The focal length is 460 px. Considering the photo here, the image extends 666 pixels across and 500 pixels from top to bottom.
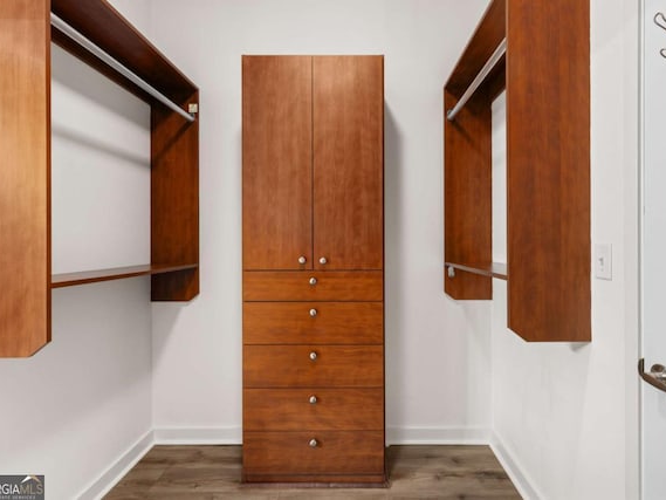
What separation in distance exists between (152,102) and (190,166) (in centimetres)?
39

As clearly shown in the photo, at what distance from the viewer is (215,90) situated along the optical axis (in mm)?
2614

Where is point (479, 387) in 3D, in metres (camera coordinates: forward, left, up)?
(2.59, -0.82, -0.77)

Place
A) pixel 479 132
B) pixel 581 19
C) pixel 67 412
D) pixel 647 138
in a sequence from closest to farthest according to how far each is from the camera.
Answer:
pixel 647 138
pixel 581 19
pixel 67 412
pixel 479 132

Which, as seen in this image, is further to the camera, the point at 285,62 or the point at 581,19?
the point at 285,62

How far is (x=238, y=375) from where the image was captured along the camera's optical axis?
8.62ft

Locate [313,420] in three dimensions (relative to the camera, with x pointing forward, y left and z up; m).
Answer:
(2.16, 0.09, -0.79)

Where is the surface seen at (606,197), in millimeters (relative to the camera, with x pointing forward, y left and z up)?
(1348, -807, 155)

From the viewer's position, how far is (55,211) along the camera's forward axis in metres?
1.78

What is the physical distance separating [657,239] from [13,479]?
2.08 meters

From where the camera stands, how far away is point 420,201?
2.59m

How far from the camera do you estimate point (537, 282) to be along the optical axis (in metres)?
1.42

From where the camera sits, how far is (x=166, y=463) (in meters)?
2.39

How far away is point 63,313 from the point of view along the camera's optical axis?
1813mm

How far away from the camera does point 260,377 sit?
2.18 meters

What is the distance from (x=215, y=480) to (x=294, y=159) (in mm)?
1558

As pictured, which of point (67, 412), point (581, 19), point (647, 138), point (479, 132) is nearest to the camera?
point (647, 138)

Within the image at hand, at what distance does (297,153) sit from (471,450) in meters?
1.81

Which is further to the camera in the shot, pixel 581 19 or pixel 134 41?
pixel 134 41

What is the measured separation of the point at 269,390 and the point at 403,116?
1.61 meters

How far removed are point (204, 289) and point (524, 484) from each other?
1.86m

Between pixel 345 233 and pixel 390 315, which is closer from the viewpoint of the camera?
pixel 345 233

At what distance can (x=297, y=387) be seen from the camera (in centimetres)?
217
